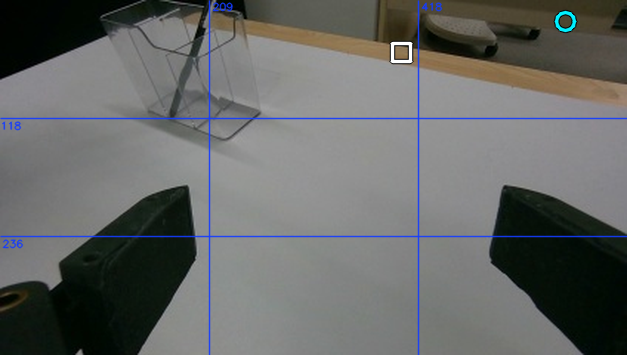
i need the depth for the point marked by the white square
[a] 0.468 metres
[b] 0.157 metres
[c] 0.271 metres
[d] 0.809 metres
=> [a] 0.468 metres
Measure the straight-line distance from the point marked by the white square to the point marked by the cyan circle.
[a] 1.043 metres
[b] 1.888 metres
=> [a] 1.043 metres
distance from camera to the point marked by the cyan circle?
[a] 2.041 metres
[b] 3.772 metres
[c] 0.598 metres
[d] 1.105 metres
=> [d] 1.105 metres
